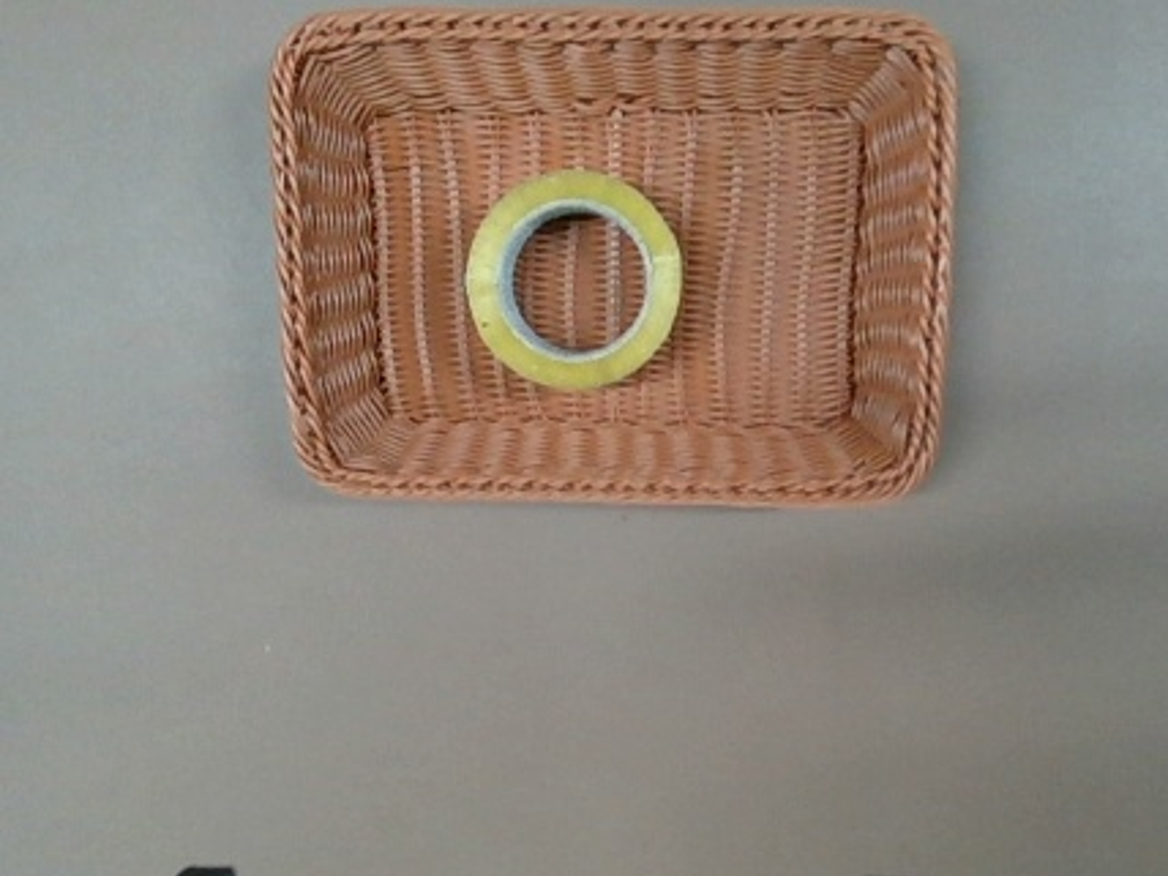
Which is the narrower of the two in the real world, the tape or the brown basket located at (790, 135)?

tape

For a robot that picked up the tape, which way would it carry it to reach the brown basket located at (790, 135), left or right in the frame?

right

